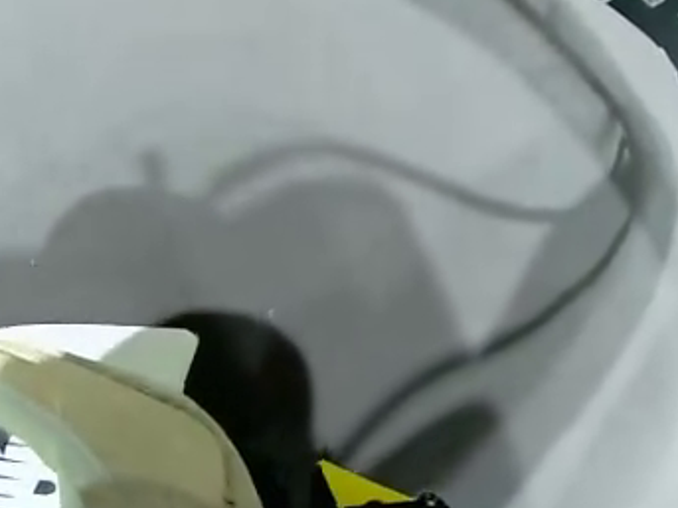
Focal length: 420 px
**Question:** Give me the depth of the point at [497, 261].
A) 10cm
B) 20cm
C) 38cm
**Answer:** B) 20cm

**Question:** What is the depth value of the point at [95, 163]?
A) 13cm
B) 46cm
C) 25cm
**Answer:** A) 13cm

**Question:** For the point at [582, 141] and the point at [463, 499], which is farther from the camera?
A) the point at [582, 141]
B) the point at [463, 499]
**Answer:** A) the point at [582, 141]

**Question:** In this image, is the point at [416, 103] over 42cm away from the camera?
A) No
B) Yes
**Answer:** A) No

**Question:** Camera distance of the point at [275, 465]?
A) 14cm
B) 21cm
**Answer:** A) 14cm

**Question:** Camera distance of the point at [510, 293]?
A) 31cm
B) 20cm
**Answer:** B) 20cm

